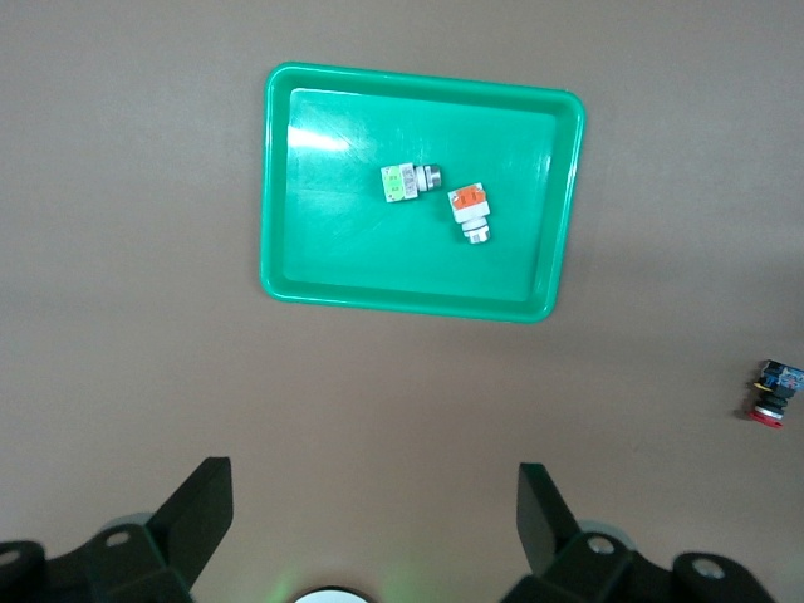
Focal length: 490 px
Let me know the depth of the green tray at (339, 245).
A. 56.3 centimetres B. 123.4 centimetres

A. 56.3 centimetres

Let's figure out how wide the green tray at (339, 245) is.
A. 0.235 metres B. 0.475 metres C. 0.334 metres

C. 0.334 metres

